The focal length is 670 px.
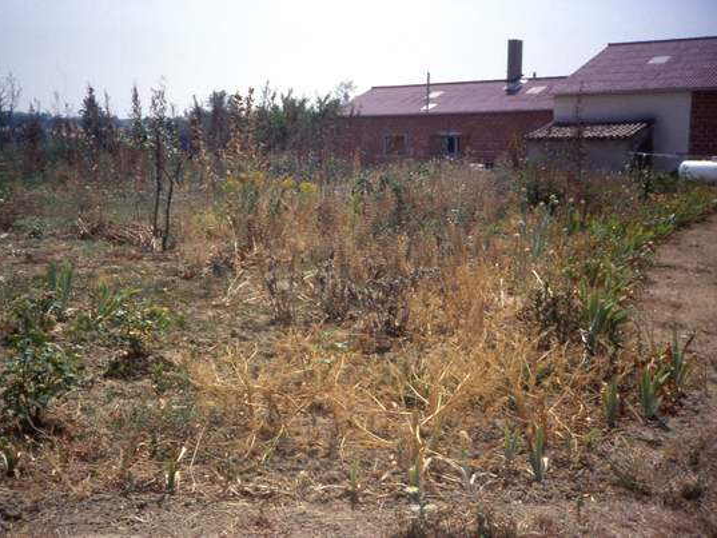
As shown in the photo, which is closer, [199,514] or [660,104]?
[199,514]

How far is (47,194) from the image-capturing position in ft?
38.3

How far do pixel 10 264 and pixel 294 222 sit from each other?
3092mm

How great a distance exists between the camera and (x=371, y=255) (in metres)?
6.57

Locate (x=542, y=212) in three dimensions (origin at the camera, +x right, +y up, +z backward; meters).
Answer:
(2.34, 0.71, -8.57)

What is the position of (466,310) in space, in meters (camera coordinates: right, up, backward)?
(0.81, -0.31, -5.04)

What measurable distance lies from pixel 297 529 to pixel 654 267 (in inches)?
228

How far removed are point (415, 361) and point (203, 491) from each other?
174cm

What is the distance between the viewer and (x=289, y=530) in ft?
8.78

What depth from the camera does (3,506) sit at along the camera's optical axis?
281 centimetres

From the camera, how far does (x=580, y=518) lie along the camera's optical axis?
2.76 metres

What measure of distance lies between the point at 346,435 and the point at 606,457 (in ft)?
4.18

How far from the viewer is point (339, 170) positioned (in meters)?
11.2

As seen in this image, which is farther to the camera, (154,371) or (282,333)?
(282,333)

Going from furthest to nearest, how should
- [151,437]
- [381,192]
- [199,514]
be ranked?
1. [381,192]
2. [151,437]
3. [199,514]

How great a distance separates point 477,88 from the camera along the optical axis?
29.5 meters

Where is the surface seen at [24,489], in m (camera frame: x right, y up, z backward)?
(-1.48, -0.97, -2.93)

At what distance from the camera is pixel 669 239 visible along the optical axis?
354 inches

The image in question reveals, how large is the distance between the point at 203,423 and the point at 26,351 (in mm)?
973

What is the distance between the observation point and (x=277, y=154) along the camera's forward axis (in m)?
12.9

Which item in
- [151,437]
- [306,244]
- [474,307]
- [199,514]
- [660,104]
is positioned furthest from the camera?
[660,104]

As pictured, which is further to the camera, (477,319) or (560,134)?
(560,134)

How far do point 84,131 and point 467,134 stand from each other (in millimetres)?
15976
